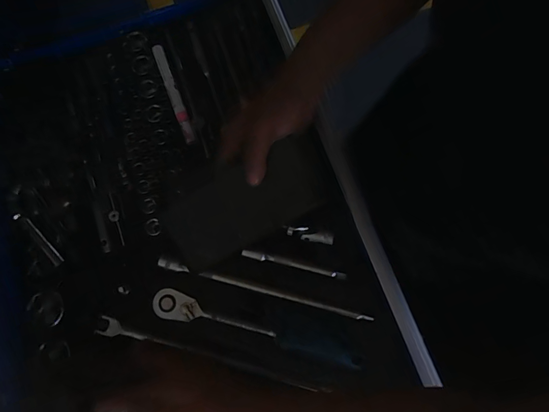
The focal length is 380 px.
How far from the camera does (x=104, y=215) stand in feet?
1.48

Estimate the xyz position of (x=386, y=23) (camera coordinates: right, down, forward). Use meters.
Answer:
(0.124, -0.203, 0.419)

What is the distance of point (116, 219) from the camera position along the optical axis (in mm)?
448

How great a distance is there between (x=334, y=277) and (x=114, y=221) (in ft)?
0.88

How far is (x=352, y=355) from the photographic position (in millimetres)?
399

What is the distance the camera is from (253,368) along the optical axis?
15.63 inches

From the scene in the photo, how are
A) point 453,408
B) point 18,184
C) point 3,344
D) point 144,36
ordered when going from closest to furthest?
point 453,408 → point 3,344 → point 18,184 → point 144,36

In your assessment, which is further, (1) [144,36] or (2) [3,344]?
(1) [144,36]

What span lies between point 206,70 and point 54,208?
0.26 m

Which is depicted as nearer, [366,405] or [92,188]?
[366,405]

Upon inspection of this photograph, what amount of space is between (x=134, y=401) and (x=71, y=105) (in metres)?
0.36

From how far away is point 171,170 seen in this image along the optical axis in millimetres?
448

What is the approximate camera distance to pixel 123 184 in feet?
1.51

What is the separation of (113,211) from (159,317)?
136mm

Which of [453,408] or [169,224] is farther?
[169,224]

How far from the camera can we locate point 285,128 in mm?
379

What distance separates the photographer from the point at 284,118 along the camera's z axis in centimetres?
37.8

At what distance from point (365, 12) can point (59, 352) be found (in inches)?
19.35

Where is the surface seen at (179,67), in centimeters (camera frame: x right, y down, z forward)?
(-12.6, -18.4, 50.0)

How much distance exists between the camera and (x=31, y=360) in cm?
39.3

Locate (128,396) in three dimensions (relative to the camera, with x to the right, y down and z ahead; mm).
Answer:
(-141, 184, 363)

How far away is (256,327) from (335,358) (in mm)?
91

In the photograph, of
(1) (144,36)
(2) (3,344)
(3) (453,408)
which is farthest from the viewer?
(1) (144,36)
